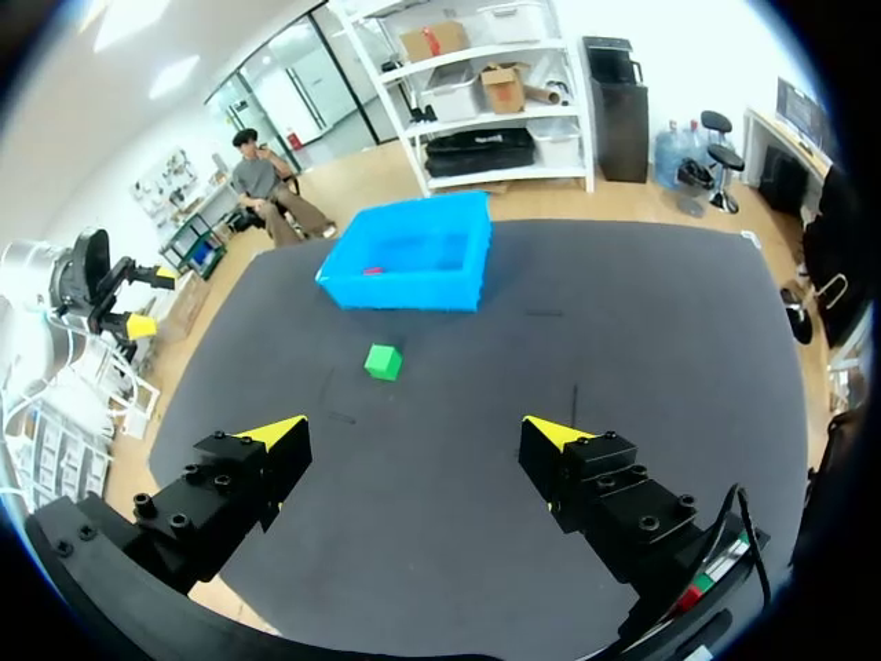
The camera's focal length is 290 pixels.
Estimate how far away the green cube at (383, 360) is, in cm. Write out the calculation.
Actual size ≈ 4.1 cm
Edges: (378, 379), (388, 346)
Size in the image = √((388 − 378)² + (379 − 346)²) = 34 px
Distance = focal length × actual size ÷ size in the image = 290 × 4.1 ÷ 34 = 35.0 cm
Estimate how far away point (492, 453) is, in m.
0.256
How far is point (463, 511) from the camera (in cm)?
22.9
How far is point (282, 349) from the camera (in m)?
0.447
